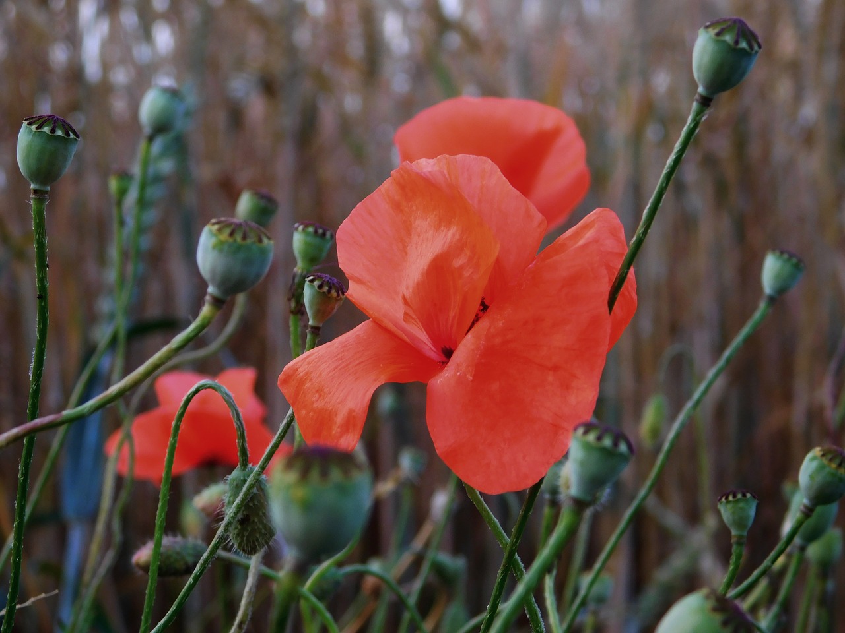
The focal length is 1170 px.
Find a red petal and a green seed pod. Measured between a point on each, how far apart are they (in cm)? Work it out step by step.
Red petal: pixel (418, 258), depth ≈ 24.6 cm
Green seed pod: pixel (321, 500), depth ≈ 16.1 cm
Offset in the image plane ≈ 4.0 cm
Depth offset = 24.6 - 16.1 = 8.5 cm
Straight-line distance = √(offset in the image plane² + depth offset²) = √(4.0² + 8.5²) = 9.4 cm
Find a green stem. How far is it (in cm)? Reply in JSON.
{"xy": [658, 194], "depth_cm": 20.1}
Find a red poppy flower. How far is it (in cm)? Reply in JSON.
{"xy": [469, 320], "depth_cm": 24.4}
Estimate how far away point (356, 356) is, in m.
0.239
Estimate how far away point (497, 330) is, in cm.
22.7
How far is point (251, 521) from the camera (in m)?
0.227
